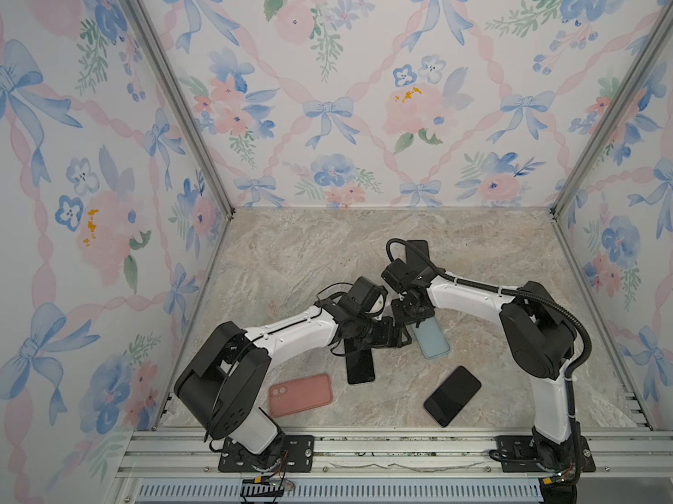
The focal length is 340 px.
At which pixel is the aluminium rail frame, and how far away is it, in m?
(339, 457), 0.766 m
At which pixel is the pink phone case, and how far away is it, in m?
(312, 391), 0.854 m
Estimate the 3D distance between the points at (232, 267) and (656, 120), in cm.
121.5
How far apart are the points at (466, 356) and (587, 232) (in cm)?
59.4
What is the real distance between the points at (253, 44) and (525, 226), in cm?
98.3
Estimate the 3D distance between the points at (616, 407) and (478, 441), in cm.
35.0
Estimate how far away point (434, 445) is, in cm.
77.6
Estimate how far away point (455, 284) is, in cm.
64.7
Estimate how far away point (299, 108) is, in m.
0.978
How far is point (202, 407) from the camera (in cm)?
44.7
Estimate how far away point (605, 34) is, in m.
0.829
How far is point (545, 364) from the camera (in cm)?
51.5
